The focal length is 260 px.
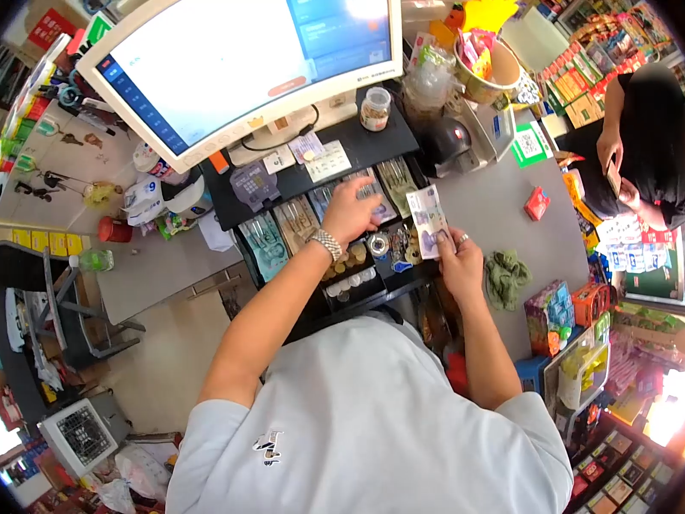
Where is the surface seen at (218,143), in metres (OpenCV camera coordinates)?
(-0.179, -0.164, 0.325)

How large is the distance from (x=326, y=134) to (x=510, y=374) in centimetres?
54.0

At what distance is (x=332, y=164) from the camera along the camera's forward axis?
45.0 cm

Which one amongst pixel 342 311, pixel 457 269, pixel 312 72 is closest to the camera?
pixel 312 72

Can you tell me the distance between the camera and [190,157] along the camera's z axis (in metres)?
0.320

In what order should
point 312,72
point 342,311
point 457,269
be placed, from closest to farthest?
point 312,72 < point 457,269 < point 342,311

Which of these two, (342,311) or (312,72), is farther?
(342,311)

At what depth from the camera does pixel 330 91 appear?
0.325m

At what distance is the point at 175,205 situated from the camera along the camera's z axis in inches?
18.91

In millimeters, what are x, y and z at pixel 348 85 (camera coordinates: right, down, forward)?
(10, -251, 325)

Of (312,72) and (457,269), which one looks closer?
(312,72)

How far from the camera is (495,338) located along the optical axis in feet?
1.186

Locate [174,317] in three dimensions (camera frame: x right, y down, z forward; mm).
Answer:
(-912, 331, 1190)

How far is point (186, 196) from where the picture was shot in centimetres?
47.7

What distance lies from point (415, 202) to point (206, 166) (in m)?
0.414

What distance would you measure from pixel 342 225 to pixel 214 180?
27.4 cm

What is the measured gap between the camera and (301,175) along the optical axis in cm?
45.5

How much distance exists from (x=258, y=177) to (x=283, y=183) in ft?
0.192

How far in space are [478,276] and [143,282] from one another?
81.6 cm

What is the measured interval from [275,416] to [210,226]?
0.464m

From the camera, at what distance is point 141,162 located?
34.0 centimetres

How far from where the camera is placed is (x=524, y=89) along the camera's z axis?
482 mm
